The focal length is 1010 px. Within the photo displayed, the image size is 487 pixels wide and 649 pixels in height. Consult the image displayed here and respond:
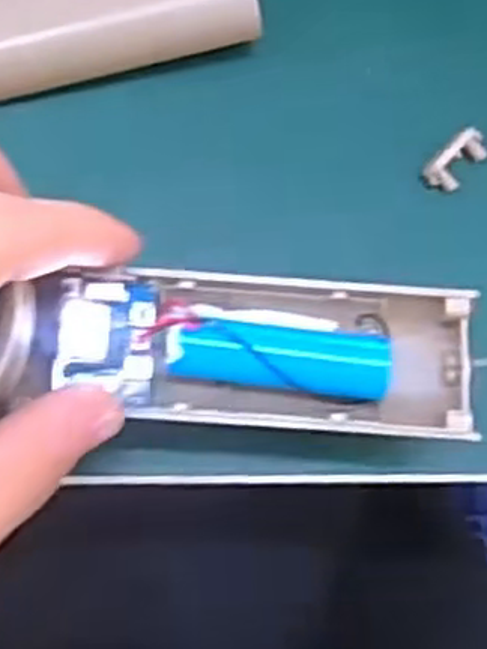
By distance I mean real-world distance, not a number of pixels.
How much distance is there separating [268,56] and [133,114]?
4.2 cm

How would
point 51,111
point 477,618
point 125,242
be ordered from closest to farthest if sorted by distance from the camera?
point 125,242, point 51,111, point 477,618

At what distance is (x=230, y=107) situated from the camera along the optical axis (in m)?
0.284

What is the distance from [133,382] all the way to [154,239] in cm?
6.3

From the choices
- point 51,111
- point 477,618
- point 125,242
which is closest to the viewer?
point 125,242

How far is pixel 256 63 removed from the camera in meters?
0.283

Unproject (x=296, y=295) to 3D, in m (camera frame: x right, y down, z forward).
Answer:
(0.012, -0.007, 0.241)

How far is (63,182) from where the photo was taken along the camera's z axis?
0.274 meters

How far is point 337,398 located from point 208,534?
179mm

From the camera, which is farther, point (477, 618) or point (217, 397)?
point (477, 618)

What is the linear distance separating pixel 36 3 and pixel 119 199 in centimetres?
5.8

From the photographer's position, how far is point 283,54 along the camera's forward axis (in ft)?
0.933

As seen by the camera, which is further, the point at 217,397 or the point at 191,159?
the point at 191,159

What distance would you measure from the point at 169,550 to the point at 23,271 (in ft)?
0.706

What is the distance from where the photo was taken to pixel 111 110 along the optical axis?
0.277 m

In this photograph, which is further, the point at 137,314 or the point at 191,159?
the point at 191,159

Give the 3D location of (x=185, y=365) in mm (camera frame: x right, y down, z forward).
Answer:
(-13, 9, 229)

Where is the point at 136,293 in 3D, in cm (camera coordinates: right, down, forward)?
(-2.5, -0.7, 23.5)

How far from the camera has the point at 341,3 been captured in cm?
28.8

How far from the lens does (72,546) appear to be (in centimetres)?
38.2

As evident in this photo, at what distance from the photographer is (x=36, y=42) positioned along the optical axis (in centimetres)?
25.9

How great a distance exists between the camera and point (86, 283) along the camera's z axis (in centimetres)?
23.3

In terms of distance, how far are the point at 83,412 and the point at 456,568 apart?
0.808ft
